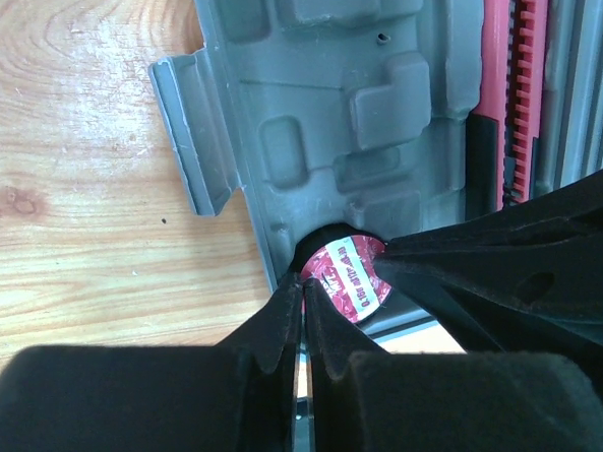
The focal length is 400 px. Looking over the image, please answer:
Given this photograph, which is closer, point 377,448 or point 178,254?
point 377,448

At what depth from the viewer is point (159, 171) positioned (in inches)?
5.58

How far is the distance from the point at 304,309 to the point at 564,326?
71mm

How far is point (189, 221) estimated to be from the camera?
0.152 metres

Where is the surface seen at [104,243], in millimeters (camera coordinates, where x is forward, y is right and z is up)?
(147, -73, -6)

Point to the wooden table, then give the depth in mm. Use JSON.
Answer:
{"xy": [74, 192], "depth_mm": 138}

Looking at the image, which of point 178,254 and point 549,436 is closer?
point 549,436

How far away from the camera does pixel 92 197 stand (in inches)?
5.51

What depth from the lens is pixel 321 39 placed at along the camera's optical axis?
0.126 m

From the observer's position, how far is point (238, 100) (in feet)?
0.399

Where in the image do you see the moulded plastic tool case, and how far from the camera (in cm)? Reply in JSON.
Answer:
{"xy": [378, 102], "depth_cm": 13.2}

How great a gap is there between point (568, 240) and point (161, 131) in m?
0.123

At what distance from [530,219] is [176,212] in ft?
0.381

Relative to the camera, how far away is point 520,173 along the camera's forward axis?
158 mm

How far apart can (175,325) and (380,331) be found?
8.9cm

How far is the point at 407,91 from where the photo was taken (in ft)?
0.435

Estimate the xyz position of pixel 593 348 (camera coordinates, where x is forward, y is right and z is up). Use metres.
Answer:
(0.092, 0.069, -0.029)

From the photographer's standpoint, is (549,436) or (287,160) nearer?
(549,436)

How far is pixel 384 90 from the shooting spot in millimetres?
131
